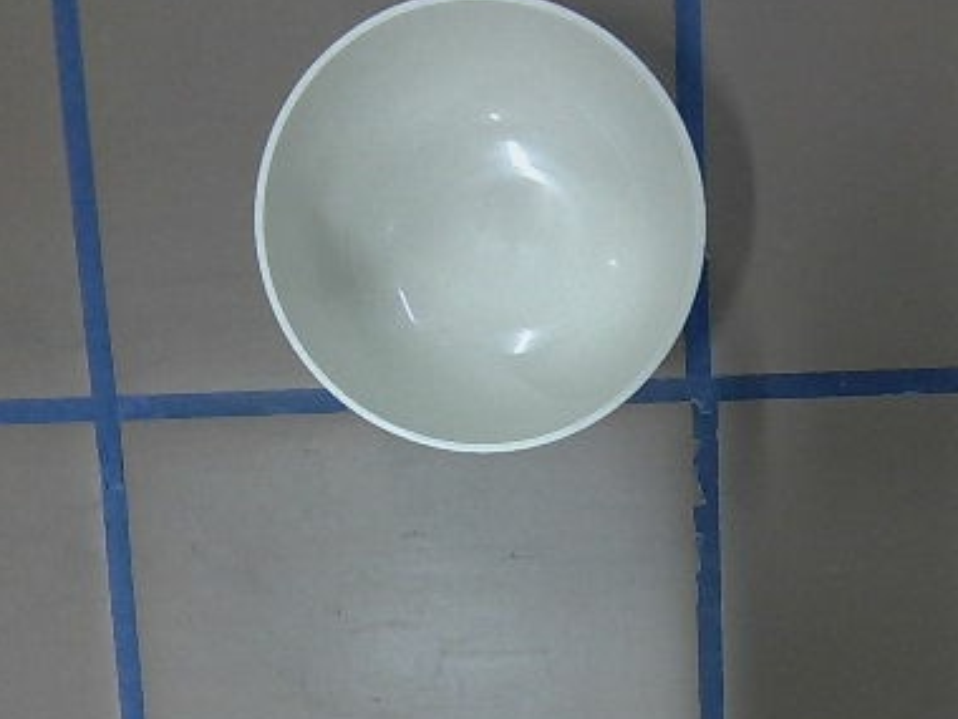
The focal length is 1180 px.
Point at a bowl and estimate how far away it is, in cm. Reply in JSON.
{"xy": [480, 187], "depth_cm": 45.8}
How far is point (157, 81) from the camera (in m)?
0.456
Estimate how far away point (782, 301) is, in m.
0.463
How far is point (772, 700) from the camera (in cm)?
49.1
